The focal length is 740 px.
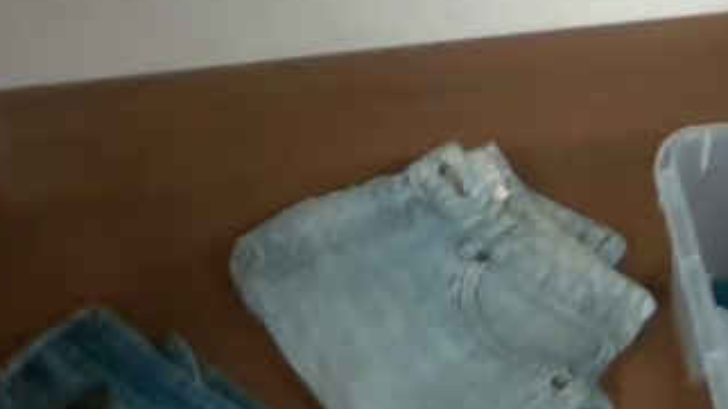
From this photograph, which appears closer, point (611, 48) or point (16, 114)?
point (611, 48)

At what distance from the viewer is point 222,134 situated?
2.213 ft

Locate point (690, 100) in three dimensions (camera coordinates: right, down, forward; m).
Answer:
(0.272, -0.086, 0.576)

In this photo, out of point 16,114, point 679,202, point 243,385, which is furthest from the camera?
point 16,114

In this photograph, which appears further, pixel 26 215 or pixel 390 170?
pixel 26 215

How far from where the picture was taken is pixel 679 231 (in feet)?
1.136

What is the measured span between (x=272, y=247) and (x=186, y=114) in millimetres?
252

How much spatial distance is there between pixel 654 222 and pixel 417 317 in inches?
7.48

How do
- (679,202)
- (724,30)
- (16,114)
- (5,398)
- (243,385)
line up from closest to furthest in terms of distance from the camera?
(679,202) < (5,398) < (243,385) < (724,30) < (16,114)

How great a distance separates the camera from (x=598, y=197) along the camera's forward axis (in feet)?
1.754

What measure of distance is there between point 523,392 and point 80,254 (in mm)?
377

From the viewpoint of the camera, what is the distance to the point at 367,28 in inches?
27.18

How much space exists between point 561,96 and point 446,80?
0.349 feet

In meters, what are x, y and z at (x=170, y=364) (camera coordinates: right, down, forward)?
(-0.113, 0.096, 0.473)

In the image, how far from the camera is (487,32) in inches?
26.78

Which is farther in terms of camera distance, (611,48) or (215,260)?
(611,48)

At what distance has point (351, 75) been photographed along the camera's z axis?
68.8 cm

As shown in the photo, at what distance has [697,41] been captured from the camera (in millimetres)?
617

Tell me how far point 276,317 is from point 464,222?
0.139m

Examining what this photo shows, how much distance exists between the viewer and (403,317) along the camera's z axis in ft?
1.518

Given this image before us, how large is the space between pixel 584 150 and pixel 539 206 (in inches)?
3.09

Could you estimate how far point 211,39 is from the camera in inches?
28.29

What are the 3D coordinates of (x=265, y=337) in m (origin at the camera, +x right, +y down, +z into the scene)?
(-0.065, 0.091, 0.528)
